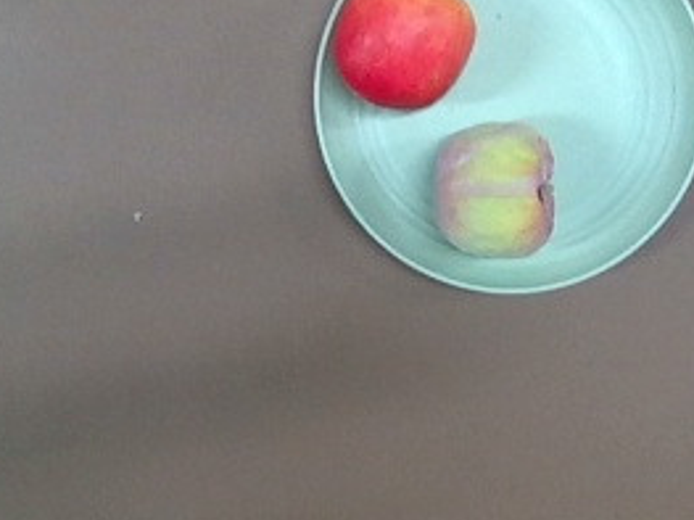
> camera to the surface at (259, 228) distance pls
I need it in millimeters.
The depth is 630 millimeters.
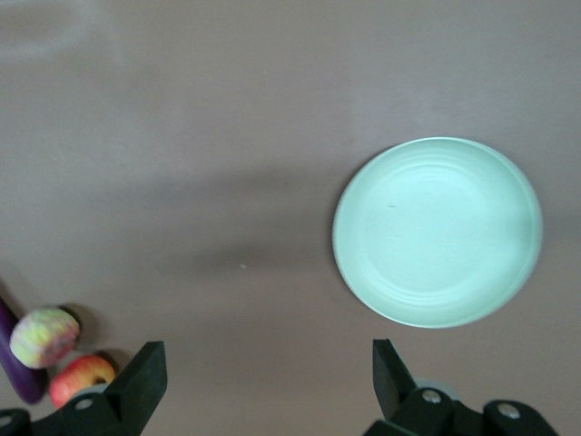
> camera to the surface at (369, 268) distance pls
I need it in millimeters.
The depth is 436 millimeters.
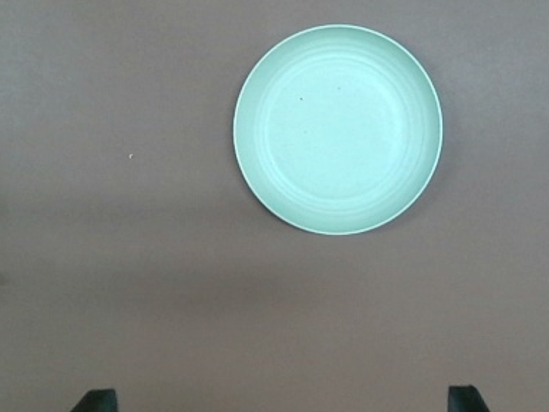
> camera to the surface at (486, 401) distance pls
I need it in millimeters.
The depth is 638 millimeters.
